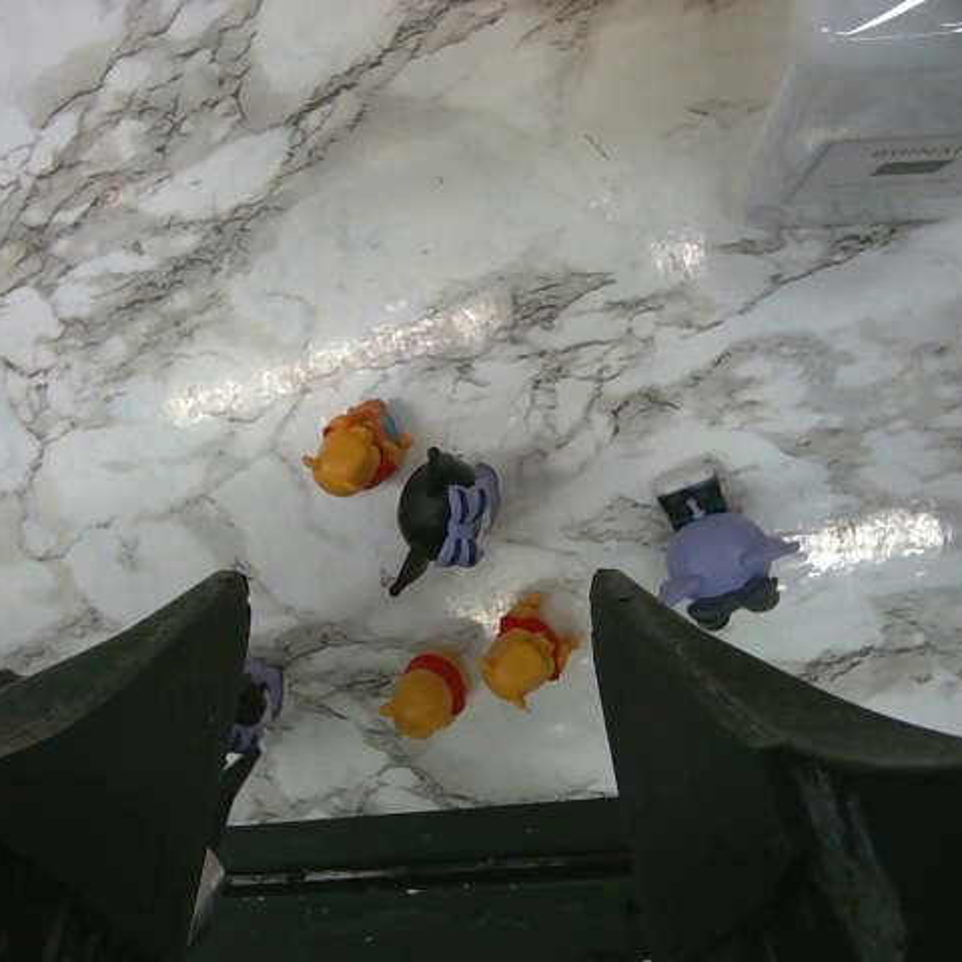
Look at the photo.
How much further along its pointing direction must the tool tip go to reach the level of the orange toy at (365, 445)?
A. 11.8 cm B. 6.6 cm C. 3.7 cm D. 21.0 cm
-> A
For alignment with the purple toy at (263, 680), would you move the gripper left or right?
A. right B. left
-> B
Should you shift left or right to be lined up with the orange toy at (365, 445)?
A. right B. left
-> B
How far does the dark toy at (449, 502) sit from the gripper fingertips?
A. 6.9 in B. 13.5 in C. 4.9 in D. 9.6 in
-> C
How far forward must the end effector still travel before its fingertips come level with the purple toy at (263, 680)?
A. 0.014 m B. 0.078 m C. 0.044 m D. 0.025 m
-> B
